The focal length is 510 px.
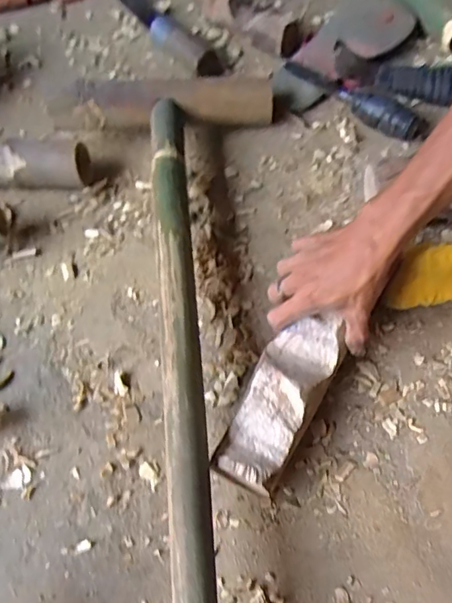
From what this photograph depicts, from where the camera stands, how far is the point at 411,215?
421 millimetres

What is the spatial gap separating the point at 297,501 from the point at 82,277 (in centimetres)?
36.3

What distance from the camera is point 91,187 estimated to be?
69.5 centimetres

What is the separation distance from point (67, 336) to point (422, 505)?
426mm

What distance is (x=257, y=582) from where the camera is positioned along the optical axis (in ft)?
1.416

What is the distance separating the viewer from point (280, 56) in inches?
30.81

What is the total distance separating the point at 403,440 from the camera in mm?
496

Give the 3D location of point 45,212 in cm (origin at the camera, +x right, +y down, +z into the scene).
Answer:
(-22.2, -9.6, 69.9)

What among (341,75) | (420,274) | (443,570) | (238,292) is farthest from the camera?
(341,75)

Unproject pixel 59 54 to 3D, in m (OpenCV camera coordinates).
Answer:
(-0.231, -0.325, 0.853)

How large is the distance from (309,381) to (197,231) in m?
0.259

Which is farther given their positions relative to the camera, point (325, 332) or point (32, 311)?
point (32, 311)

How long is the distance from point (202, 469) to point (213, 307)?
21.4cm

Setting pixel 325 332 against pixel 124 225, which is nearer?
pixel 325 332

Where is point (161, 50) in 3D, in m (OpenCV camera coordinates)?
(-0.083, -0.315, 0.803)

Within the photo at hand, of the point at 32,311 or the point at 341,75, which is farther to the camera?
the point at 341,75

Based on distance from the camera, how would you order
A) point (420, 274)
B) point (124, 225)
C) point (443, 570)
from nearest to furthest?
point (443, 570) < point (420, 274) < point (124, 225)

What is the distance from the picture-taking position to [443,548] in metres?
0.433

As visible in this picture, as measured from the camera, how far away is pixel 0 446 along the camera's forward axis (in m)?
0.531

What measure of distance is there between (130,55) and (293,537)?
0.697 meters

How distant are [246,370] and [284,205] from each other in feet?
0.727

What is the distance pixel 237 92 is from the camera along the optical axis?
2.281ft

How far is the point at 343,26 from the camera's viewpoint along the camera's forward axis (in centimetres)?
78.8
